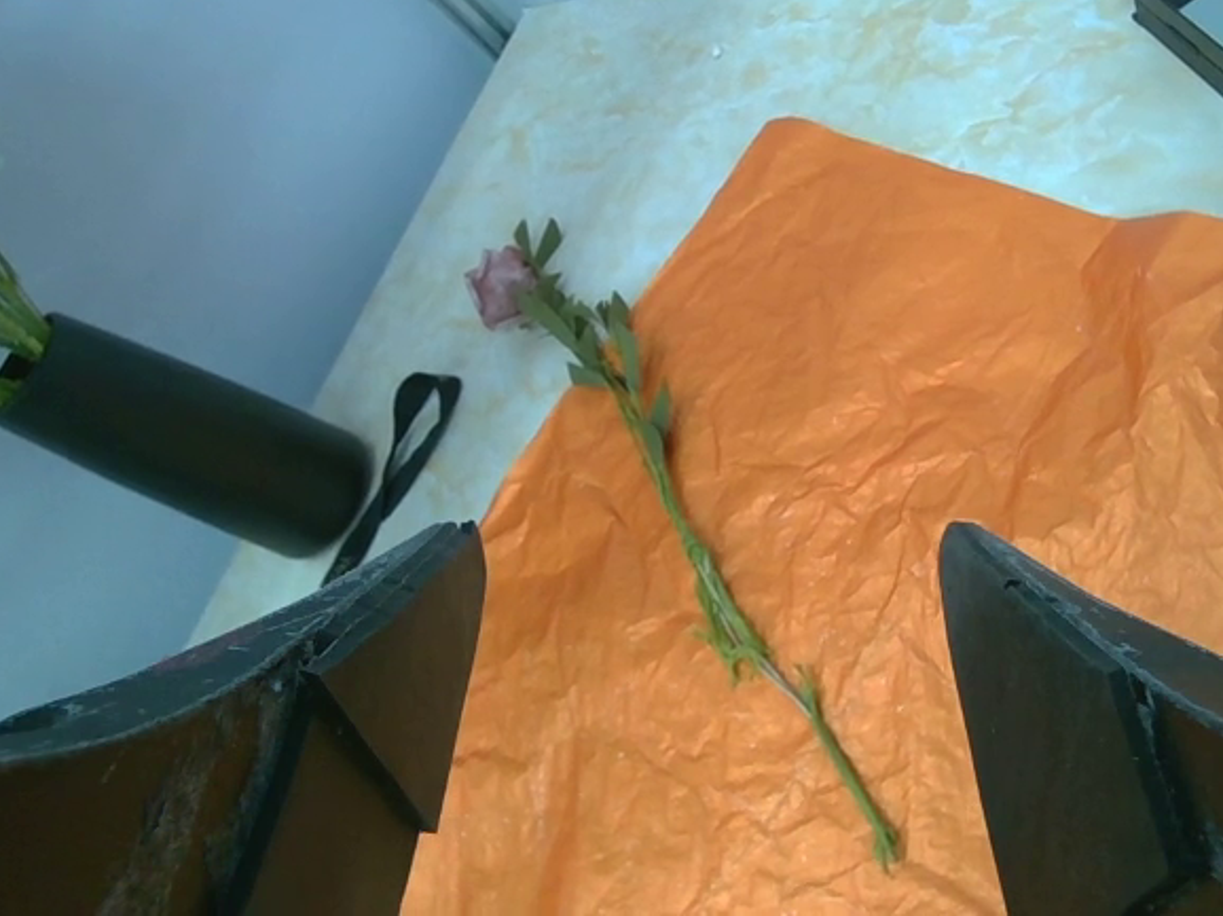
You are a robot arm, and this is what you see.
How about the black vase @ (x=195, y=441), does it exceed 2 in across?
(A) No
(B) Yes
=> B
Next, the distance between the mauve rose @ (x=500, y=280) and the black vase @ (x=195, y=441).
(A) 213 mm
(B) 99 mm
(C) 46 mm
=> A
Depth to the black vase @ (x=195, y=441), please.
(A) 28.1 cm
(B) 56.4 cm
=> B
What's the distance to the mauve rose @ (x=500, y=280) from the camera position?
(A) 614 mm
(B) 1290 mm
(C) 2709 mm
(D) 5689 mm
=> A
